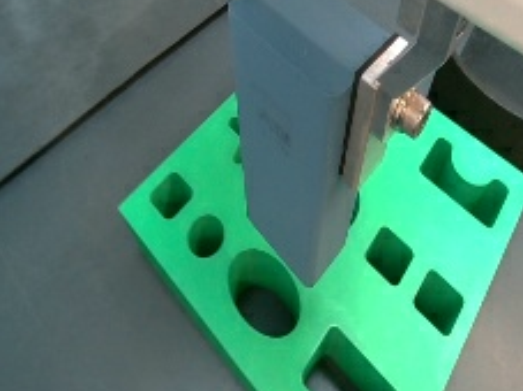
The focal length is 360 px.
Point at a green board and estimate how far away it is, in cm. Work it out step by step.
Pixel: (355, 366)
Edges: (139, 188), (468, 333)
Size in the image = sqrt((468 - 139)^2 + (333 - 188)^2) = 360 px
Physical size ≈ 24.3 cm
Distance = focal length * physical size / size in the image = 360 * 24.3 / 360 = 24.3 cm
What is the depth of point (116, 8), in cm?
37.6
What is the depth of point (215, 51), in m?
0.417
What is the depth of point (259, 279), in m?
0.284
